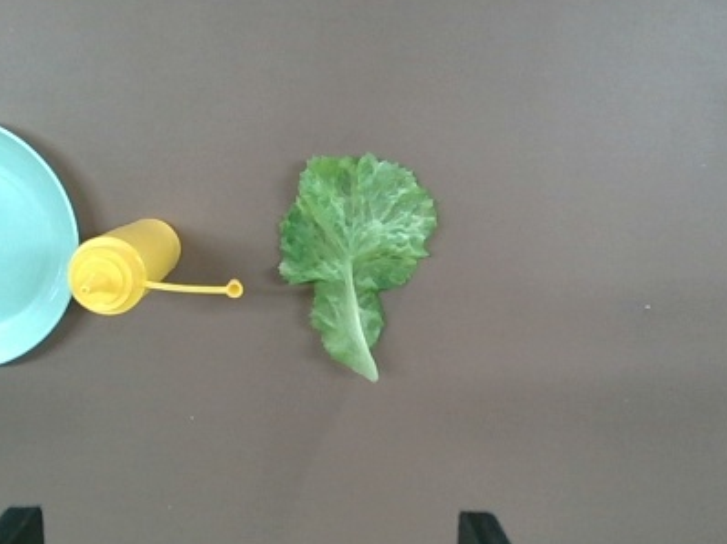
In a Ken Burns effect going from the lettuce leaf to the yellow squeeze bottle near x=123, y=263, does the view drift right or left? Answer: left
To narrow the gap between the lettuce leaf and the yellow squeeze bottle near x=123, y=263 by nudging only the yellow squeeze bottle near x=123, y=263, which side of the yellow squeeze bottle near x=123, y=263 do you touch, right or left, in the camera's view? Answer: left
